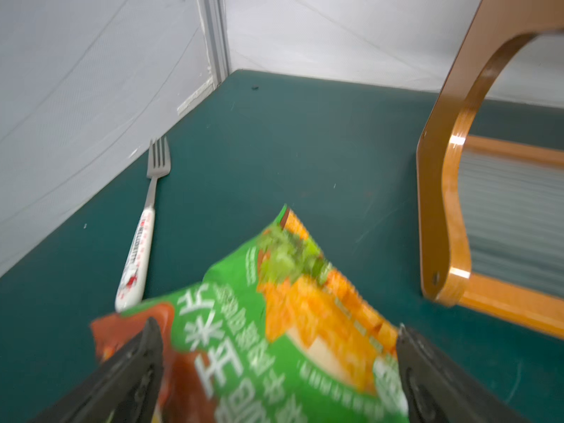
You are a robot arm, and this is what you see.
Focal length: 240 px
**Question:** depth of pixel (163, 61)
Reply in plain English.
**Answer:** Maybe 13.3 inches.

**Question:** distance pixel (90, 57) and pixel (525, 396)
Reply in plain English.
**Answer:** Approximately 16.8 inches.

**Question:** Let me know the depth of pixel (19, 56). Reply in plain English.
**Answer:** Somewhere near 7.6 inches.

